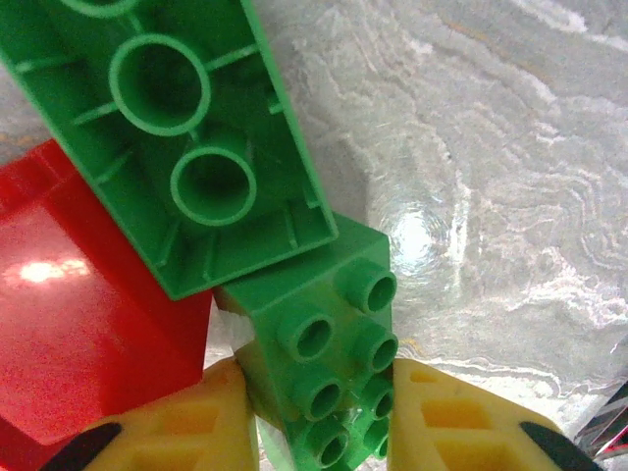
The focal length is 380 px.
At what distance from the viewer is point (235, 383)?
0.078 meters

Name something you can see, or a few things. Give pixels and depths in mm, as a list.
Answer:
- green studded brick [329,364]: 75 mm
- red brick [79,314]: 59 mm
- upside-down green brick [187,129]: 57 mm

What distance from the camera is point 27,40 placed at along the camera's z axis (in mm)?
52

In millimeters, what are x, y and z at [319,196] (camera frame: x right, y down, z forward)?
(1, -6, 62)

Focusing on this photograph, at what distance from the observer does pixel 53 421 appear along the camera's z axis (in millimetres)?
67

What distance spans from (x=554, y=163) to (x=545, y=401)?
0.095 m

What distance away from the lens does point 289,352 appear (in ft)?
0.208

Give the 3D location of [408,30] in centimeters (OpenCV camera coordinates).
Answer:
(1.8, -3.9, 7.2)

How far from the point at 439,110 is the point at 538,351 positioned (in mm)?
90

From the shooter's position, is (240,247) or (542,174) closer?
(240,247)

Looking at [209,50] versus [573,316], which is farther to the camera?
[573,316]

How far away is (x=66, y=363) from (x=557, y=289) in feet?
0.402

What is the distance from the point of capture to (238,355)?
81 millimetres

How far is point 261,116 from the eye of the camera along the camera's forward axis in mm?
66

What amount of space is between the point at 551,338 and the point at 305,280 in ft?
0.325

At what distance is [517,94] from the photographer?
8.1 cm

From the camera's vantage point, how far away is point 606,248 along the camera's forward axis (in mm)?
107

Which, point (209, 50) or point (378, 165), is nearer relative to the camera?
point (209, 50)
